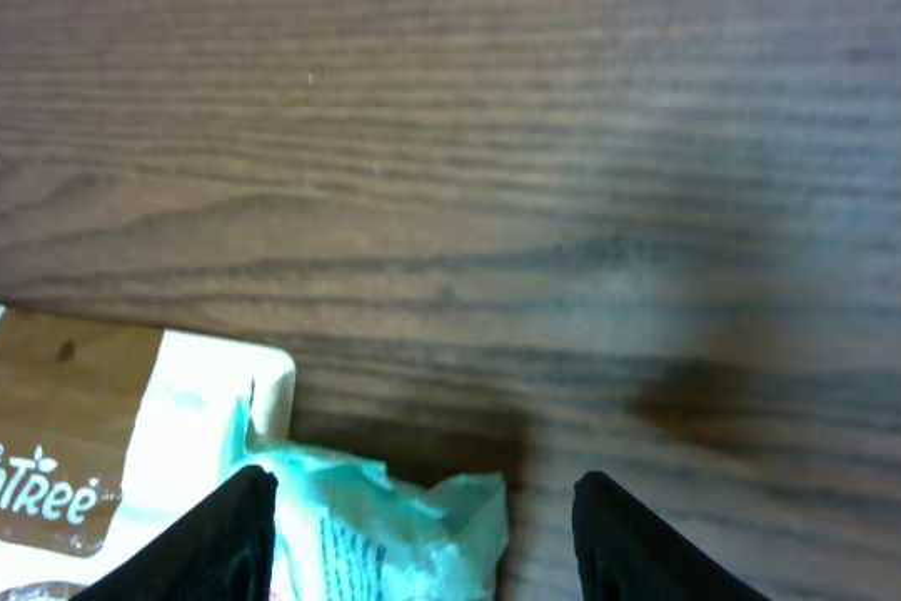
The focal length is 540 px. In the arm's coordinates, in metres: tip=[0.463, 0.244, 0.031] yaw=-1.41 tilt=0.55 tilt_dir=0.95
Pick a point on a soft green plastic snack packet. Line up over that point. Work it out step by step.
Soft green plastic snack packet: at (381, 540)
Going straight down, the gripper lands at: (499, 438)
Gap right in the image: about -0.014 m
Gap up in the image: about -0.014 m
Image right, in the arm's axes = (cos(yaw), sin(yaw)) = (cos(-1.41), sin(-1.41)) = (0.160, -0.987)
Image up, in the arm's axes = (-sin(yaw), cos(yaw)) = (0.987, 0.160)
Move = gap right * image right + gap up * image up = -0.014 * (0.160, -0.987) + (-0.014) * (0.987, 0.160) = (-0.016, 0.012) m
Goal = tip + move = (0.463, 0.244) + (-0.016, 0.012) = (0.447, 0.256) m
Distance to move = sqrt((-0.016)^2 + 0.012^2) = 0.02000 m
Already lined up (within 0.02 m)? 0.02000 >= 0.02, so no
